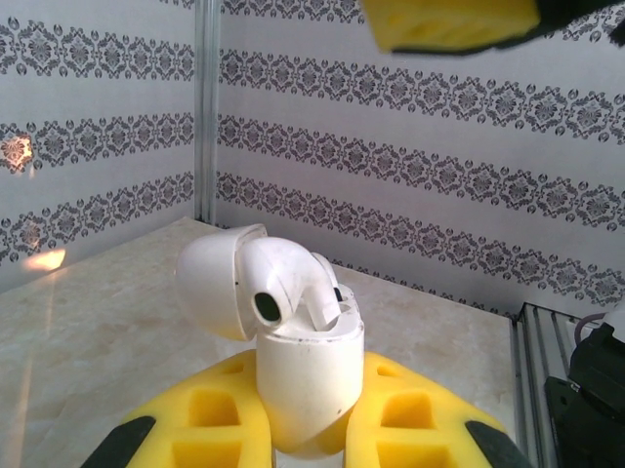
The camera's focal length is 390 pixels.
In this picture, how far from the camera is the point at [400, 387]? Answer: About 0.080 metres.
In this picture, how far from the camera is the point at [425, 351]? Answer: About 0.553 metres.
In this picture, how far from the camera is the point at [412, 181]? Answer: About 0.728 metres.
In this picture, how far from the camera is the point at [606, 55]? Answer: About 0.549 metres.
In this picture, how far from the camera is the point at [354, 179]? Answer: About 0.778 metres.
